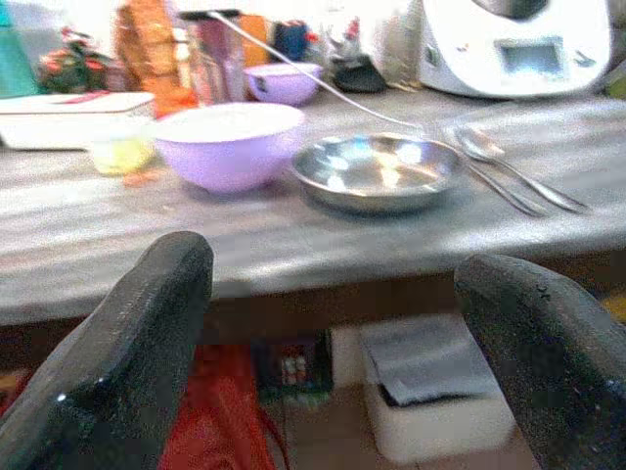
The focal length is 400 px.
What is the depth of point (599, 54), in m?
0.65
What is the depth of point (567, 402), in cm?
6.5
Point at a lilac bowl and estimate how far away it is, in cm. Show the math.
Location: (229, 147)
Opposite edges: (156, 147), (298, 147)
Size in pixels = 298 - 156 = 142 px
Physical size: about 12.9 cm
Depth = focal length * physical size / size in pixels = 400 * 12.9 / 142 = 36.3 cm
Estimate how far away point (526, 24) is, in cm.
66.4
